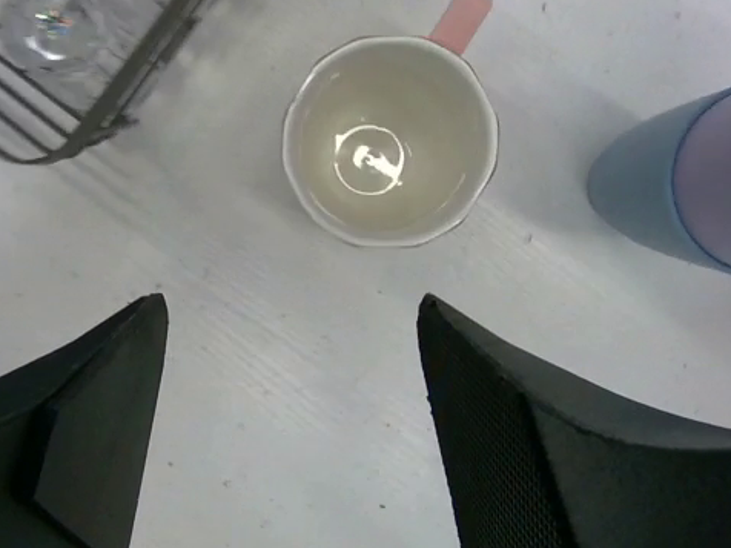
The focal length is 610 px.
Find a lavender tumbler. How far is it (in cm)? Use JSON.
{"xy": [722, 172], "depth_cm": 20.5}
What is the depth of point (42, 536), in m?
0.075
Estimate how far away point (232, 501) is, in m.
0.354
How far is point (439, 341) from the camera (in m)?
0.123
